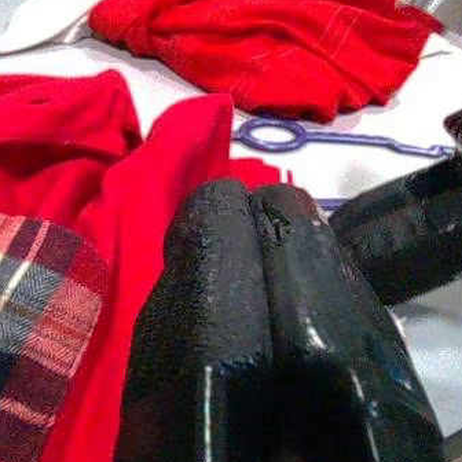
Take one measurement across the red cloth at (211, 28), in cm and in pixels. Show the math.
True size ≈ 29.7 cm
Endpoints: (90, 16), (419, 50)
Apparent size = sqrt((419 - 90)^2 + (50 - 16)^2) = 331 px
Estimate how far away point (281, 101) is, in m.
0.38
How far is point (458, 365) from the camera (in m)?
0.21
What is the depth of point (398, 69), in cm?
42.7
